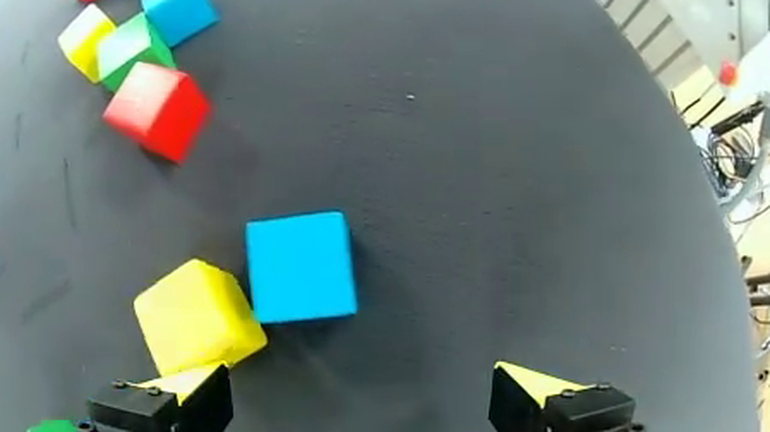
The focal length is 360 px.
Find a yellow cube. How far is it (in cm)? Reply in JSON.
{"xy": [196, 318], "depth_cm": 10.3}
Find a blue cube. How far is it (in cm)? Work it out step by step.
Position in the image: (299, 254)
Edges: (295, 217), (306, 319)
Apparent span = sqrt((306 - 295)^2 + (319 - 217)^2) = 103 px
True span: about 3.0 cm
Depth = focal length * true span / apparent span = 360 * 3.0 / 103 = 10.5 cm
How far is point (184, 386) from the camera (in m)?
0.08
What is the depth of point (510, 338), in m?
0.13
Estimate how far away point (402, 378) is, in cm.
12.6
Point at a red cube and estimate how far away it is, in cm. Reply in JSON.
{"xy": [158, 107], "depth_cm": 11.5}
